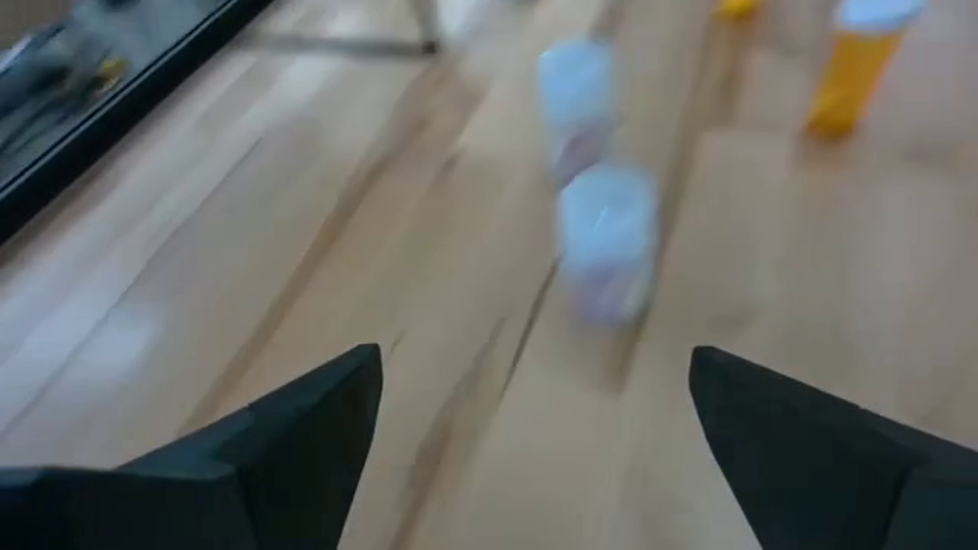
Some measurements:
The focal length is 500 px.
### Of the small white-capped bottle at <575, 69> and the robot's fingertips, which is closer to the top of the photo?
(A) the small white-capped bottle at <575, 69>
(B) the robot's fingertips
(A) the small white-capped bottle at <575, 69>

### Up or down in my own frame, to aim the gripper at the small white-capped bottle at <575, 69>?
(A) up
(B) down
(A) up

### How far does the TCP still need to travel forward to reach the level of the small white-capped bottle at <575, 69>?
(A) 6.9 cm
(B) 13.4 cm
(B) 13.4 cm

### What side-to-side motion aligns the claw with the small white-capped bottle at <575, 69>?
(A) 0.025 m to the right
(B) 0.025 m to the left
(A) 0.025 m to the right

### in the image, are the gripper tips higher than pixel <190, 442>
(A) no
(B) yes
(B) yes

